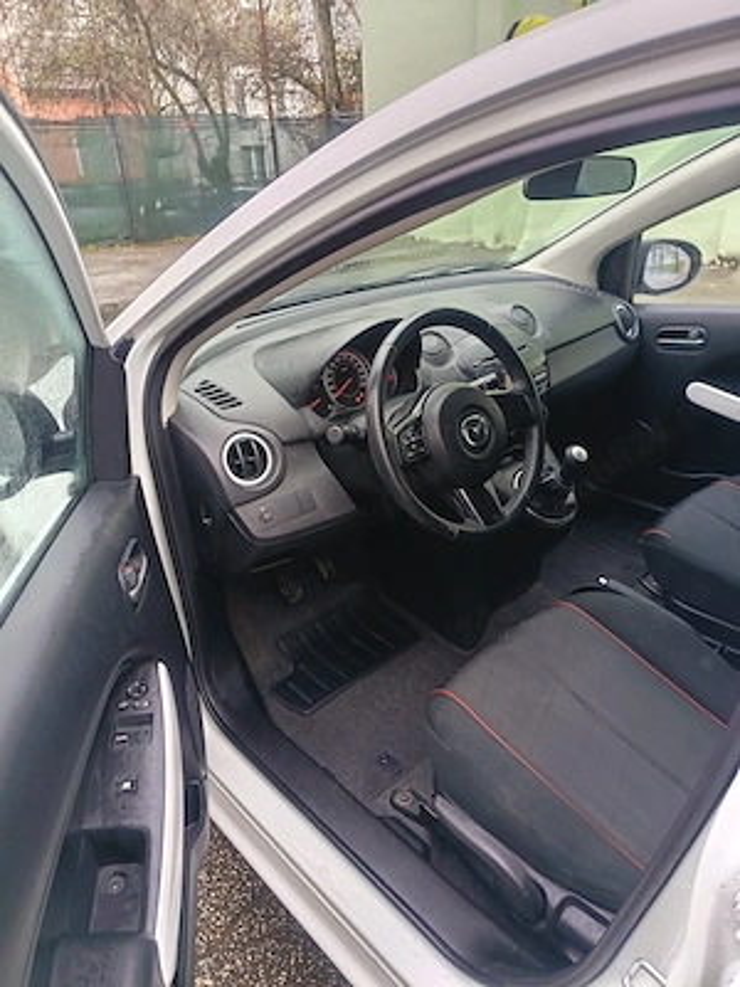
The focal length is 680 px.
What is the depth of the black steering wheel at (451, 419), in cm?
112.5
